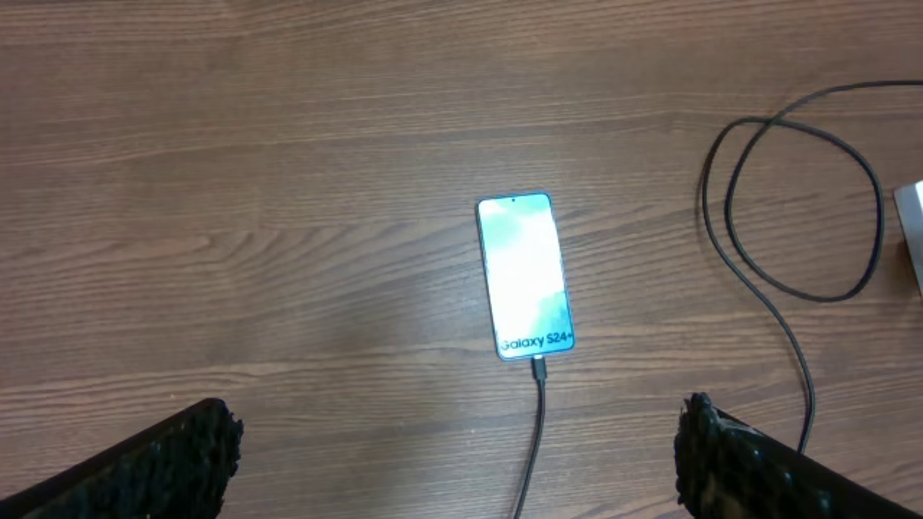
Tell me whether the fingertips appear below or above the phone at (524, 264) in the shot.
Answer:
below
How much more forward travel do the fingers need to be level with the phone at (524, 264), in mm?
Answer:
around 339 millimetres
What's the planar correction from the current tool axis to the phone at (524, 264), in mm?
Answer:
59 millimetres right, then 133 millimetres down
